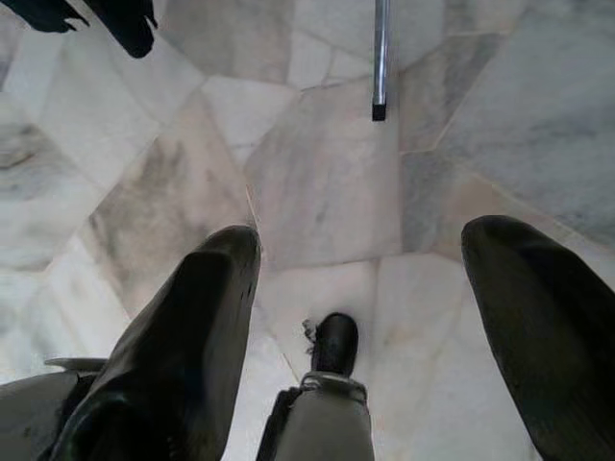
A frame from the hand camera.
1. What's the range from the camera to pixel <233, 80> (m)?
Approximately 0.725 metres
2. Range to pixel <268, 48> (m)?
Approximately 0.716 metres
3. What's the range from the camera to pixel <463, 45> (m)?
Approximately 0.649 metres
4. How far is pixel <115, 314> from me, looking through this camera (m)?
Approximately 0.744 metres
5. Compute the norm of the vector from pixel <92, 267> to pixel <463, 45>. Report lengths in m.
Approximately 0.790 metres
